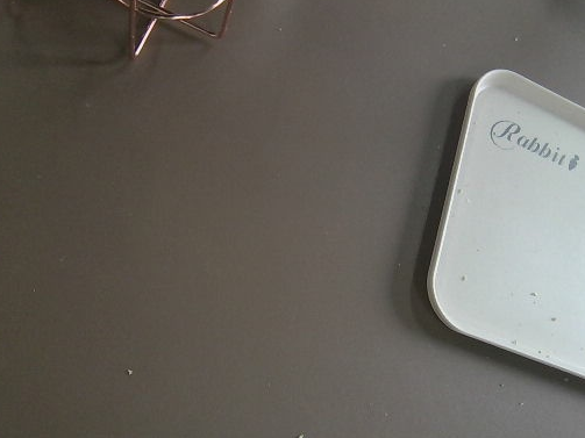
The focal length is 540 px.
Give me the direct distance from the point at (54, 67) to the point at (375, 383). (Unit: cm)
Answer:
Around 29.0 cm
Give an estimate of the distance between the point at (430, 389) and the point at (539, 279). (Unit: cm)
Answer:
Around 12.8 cm
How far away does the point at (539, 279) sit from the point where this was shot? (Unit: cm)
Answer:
Around 41.4 cm
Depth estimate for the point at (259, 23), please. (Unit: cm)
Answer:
Around 39.8 cm
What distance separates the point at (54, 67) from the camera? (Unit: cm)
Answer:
Around 34.6 cm
